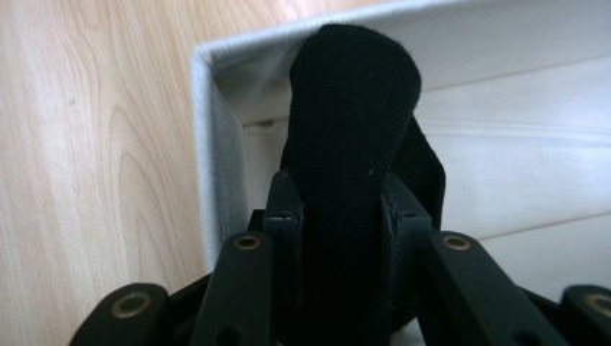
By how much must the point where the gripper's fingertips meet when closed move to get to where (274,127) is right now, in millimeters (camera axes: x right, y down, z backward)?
(-27, -34, -77)

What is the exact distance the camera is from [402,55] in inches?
3.26

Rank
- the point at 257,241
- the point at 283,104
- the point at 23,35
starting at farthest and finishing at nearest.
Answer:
the point at 23,35 > the point at 283,104 > the point at 257,241

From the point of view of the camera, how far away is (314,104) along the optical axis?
0.08m

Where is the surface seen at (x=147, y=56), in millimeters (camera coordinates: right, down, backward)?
(-98, -72, -194)

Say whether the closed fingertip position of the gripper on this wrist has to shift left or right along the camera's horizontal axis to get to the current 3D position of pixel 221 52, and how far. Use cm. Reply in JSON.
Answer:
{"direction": "left", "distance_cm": 3.4}

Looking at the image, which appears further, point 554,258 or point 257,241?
point 554,258

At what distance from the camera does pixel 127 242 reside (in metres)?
0.18

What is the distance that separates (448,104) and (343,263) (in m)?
0.16

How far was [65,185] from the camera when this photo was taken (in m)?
0.18

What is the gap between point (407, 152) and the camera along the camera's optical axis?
0.13 metres

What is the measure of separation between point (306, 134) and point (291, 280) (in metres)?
0.04

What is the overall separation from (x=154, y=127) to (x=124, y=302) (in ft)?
0.50

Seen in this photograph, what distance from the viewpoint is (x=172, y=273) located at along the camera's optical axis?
0.18 metres

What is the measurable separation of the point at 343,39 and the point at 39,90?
203mm

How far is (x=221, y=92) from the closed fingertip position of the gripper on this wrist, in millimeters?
57

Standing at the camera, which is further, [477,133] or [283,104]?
[477,133]

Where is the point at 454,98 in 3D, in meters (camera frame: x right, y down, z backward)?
(0.095, -0.047, -0.199)

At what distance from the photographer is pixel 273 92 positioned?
0.470ft

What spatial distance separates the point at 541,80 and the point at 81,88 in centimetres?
29.1

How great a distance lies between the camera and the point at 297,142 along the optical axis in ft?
0.29

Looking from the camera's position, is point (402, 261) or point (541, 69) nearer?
point (402, 261)

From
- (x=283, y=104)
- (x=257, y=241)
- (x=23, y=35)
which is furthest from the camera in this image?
(x=23, y=35)

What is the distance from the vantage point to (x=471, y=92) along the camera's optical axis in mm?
200

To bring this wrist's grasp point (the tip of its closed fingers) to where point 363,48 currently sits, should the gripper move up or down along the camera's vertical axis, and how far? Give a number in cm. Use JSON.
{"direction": "up", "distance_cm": 3.8}

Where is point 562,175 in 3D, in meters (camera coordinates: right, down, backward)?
(0.166, 0.002, -0.200)

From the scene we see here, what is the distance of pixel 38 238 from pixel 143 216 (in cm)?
6.1
